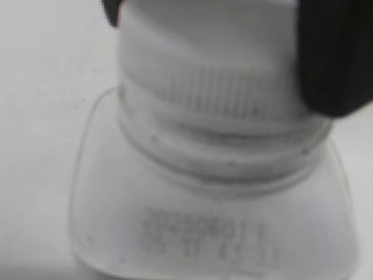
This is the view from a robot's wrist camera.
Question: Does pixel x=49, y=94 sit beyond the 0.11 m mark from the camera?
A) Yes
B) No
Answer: A) Yes

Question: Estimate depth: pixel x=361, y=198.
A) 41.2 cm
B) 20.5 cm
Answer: B) 20.5 cm

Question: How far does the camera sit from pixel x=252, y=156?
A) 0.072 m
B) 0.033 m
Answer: A) 0.072 m

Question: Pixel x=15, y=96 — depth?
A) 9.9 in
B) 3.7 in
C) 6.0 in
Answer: A) 9.9 in

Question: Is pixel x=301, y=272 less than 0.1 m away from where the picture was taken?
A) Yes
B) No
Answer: A) Yes

